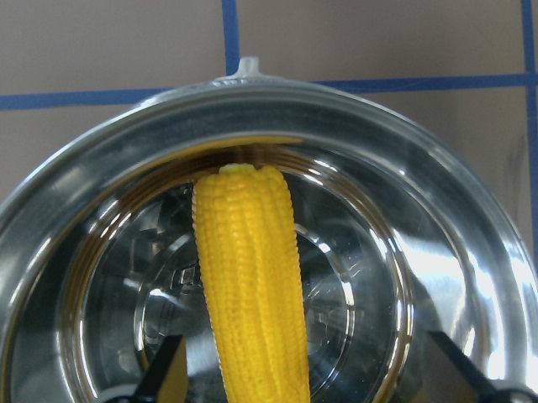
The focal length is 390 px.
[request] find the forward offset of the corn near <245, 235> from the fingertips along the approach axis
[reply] 2.4 centimetres.
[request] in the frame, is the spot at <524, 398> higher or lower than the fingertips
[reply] Lower.
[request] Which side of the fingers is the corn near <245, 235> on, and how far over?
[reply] 2.4 centimetres to the left.
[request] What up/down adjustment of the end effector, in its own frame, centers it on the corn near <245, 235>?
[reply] 4.0 centimetres up.
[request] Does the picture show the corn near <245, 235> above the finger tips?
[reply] Yes.
